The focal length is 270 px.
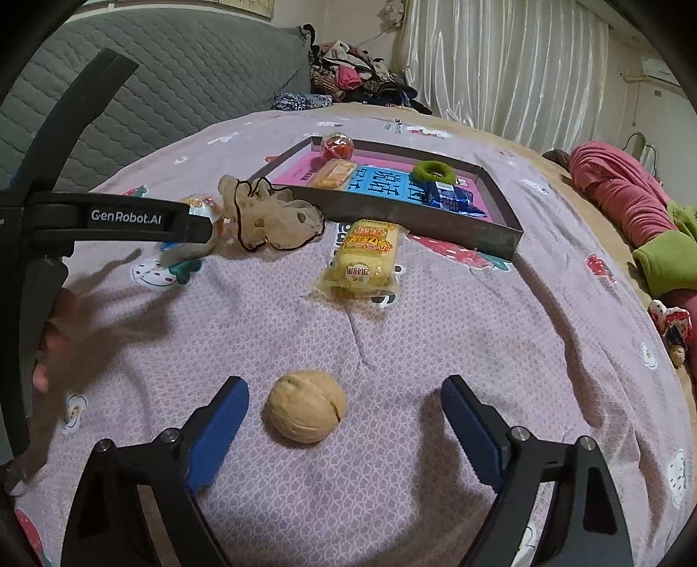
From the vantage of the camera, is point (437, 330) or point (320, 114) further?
point (320, 114)

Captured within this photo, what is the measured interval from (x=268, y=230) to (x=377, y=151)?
1.025 feet

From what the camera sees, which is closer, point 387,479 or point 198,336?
point 387,479

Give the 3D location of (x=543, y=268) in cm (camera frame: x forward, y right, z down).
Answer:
(22.1, 20.5, -3.8)

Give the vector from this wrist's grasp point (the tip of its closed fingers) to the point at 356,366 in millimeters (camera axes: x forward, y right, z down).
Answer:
(7, 4, -5)

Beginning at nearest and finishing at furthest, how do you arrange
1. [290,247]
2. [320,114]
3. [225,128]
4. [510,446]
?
[510,446] → [290,247] → [225,128] → [320,114]

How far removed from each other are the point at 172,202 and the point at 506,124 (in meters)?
2.852

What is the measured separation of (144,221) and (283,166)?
289 millimetres

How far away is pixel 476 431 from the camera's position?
0.244 feet

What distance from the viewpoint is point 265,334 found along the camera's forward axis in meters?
0.148

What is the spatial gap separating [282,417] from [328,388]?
2.2 cm

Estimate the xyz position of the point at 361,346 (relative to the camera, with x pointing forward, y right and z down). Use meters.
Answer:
(0.145, 0.008, 0.023)

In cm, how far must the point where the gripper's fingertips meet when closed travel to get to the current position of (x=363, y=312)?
4.8

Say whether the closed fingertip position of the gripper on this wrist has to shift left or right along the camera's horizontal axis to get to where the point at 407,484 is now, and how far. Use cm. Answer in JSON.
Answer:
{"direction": "right", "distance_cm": 2.4}

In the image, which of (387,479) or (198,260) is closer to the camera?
(387,479)

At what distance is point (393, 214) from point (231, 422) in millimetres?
225

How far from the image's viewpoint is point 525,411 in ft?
0.382

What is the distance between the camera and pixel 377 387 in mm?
126

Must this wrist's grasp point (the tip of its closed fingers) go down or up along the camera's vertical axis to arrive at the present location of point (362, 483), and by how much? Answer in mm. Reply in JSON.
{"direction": "down", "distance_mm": 37}

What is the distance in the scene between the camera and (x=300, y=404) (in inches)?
3.85

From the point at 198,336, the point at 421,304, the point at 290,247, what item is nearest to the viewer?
the point at 198,336

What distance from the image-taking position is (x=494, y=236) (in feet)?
0.769

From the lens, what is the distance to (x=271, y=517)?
0.079 metres

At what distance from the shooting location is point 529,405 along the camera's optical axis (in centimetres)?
11.9

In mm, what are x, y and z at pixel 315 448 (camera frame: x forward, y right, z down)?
(103, -13, 61)

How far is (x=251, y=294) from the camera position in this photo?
0.561 feet

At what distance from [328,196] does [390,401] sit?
0.661 feet
